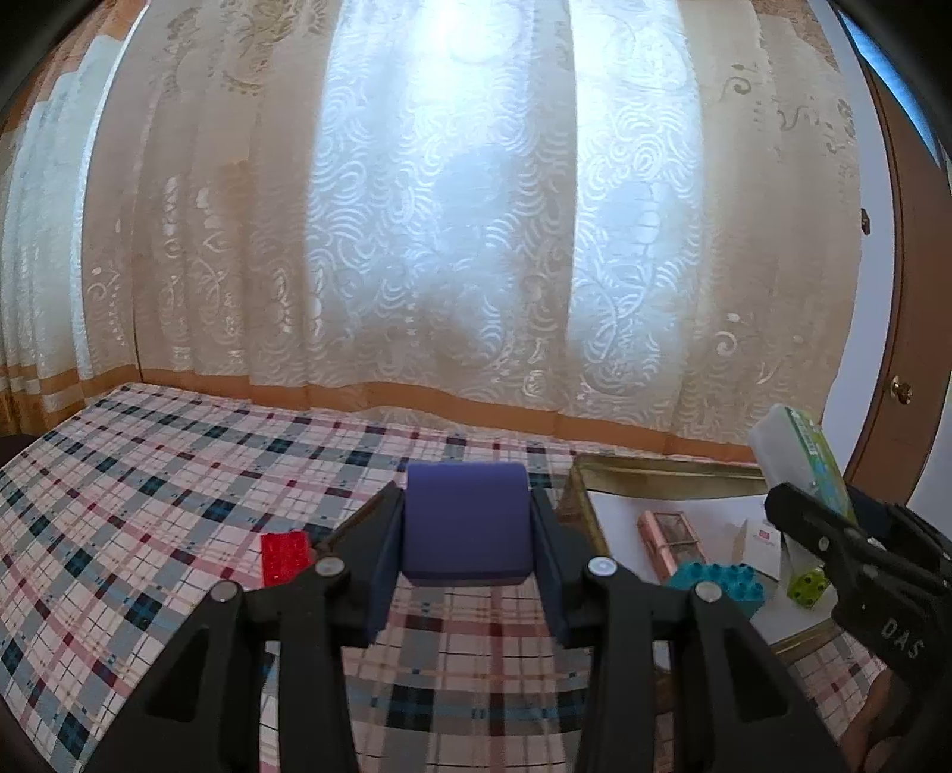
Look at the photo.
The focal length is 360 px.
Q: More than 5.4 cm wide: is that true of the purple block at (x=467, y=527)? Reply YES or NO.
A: NO
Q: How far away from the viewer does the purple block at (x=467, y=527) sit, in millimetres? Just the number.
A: 102
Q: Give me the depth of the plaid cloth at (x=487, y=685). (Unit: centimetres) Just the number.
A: 14.3
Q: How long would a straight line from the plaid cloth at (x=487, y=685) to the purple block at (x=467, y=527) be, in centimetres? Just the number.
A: 11.4
